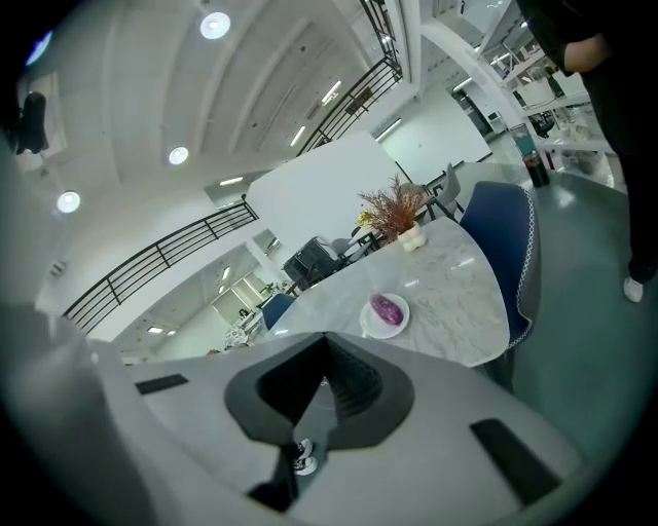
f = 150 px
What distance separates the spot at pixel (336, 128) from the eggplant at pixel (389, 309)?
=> 582.0 centimeters
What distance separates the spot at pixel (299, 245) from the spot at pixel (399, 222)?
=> 444.2 centimeters
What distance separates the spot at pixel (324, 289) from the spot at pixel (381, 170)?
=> 284.0 centimeters
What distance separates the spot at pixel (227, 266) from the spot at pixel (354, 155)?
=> 516.3 centimeters
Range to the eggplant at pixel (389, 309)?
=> 33.5 centimeters
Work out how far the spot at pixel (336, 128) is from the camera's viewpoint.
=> 416.9 centimeters
